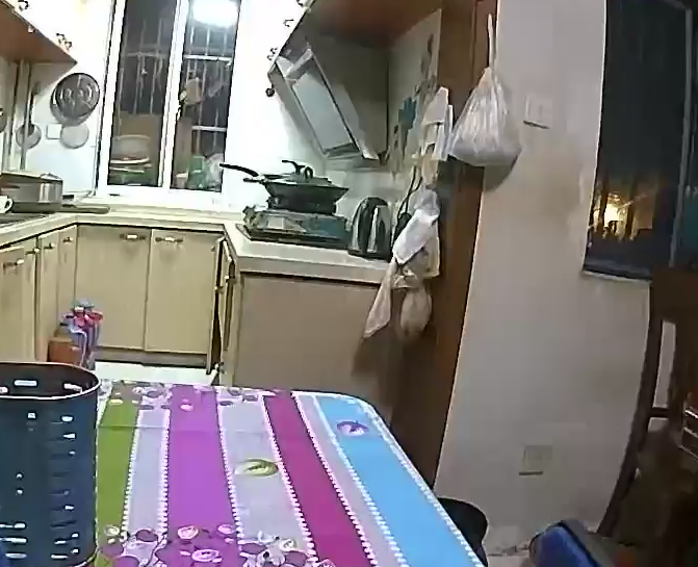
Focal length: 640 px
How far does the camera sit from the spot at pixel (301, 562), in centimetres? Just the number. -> 47.1
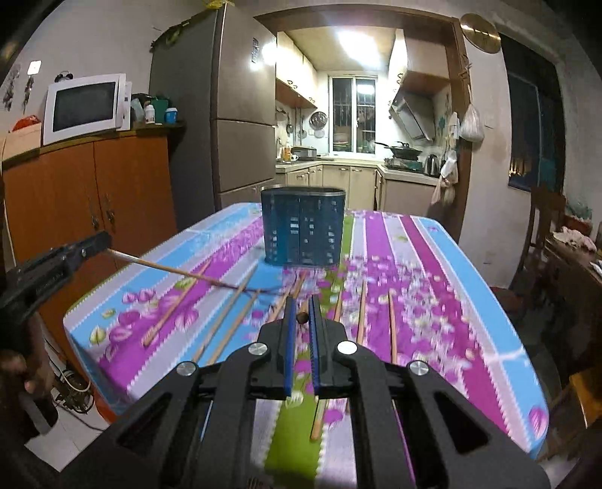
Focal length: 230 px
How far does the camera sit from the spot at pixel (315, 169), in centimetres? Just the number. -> 280.8
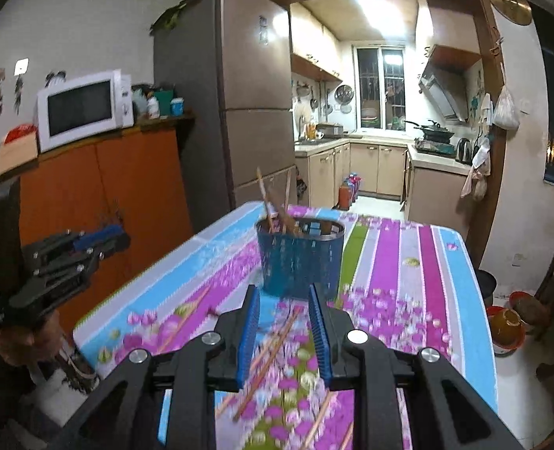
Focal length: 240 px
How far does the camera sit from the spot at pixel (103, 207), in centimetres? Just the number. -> 76.8
